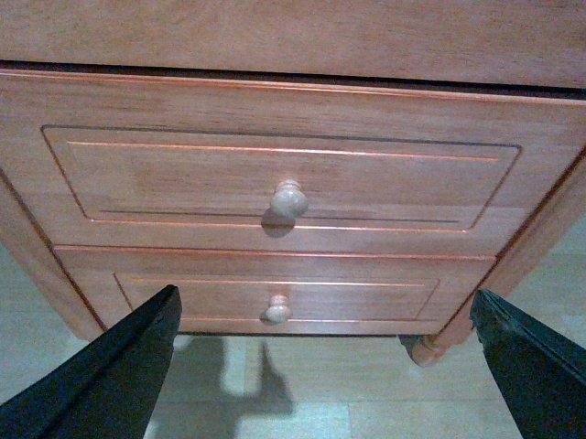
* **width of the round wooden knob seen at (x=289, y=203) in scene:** 24 mm
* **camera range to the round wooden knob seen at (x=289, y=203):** 235 mm
